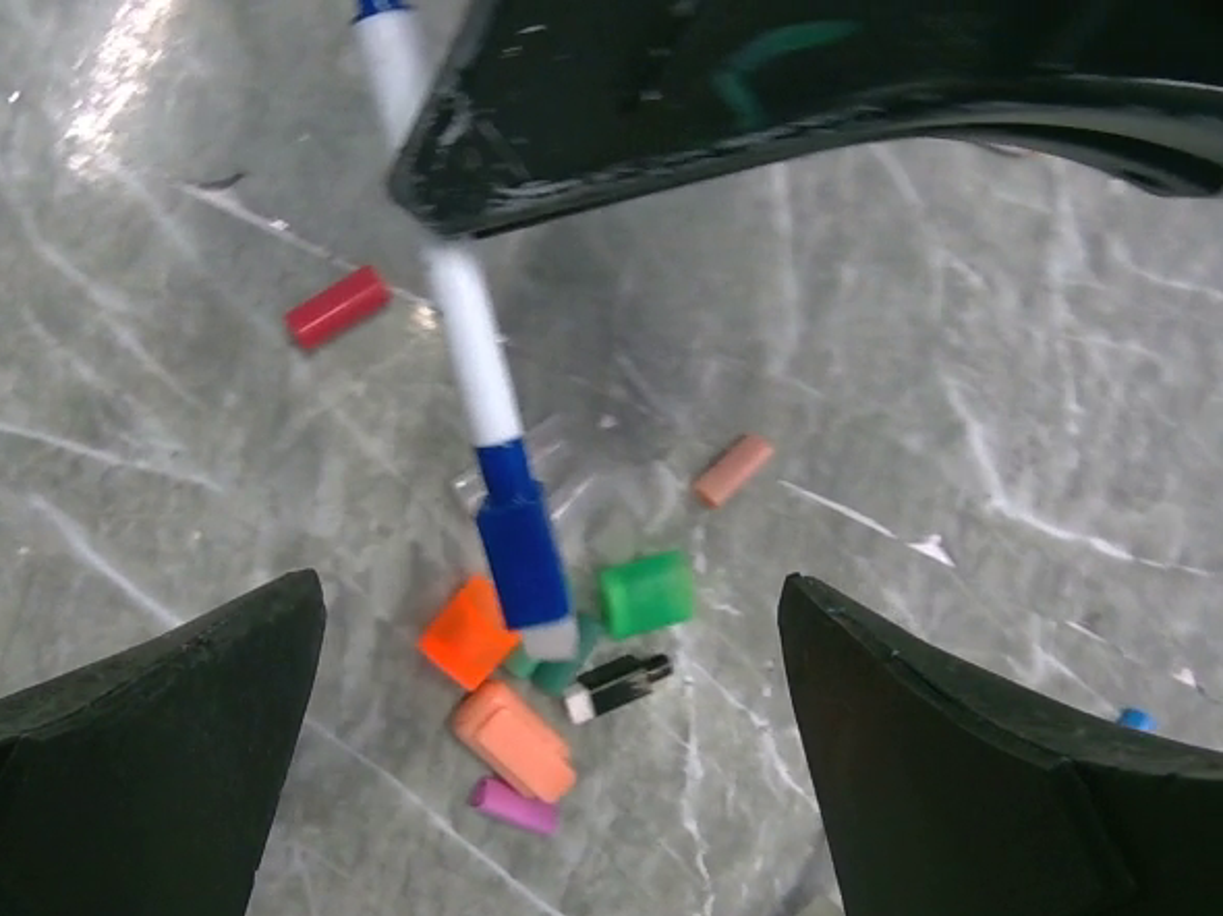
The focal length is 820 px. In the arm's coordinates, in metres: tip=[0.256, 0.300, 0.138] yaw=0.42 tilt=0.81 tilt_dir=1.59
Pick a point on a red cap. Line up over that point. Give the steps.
Red cap: at (359, 295)
Going straight down, the gripper lands at: (545, 594)
Offset right in the picture ≈ -0.018 m
Offset up in the picture ≈ 0.063 m
Picture right, in the arm's axes = (cos(yaw), sin(yaw)) = (cos(0.42), sin(0.42)) = (0.913, 0.408)
Picture up, in the arm's axes = (-sin(yaw), cos(yaw)) = (-0.408, 0.913)
Move = offset right × picture right + offset up × picture up = -0.018 × (0.913, 0.408) + 0.063 × (-0.408, 0.913) = (-0.042, 0.050) m
New position = tip + move = (0.256, 0.300) + (-0.042, 0.050) = (0.214, 0.350) m
Distance to move = √((-0.042)² + 0.050²) = 0.065 m
Lined up before moving (within 0.02 m)? 0.065 ≥ 0.02, so no
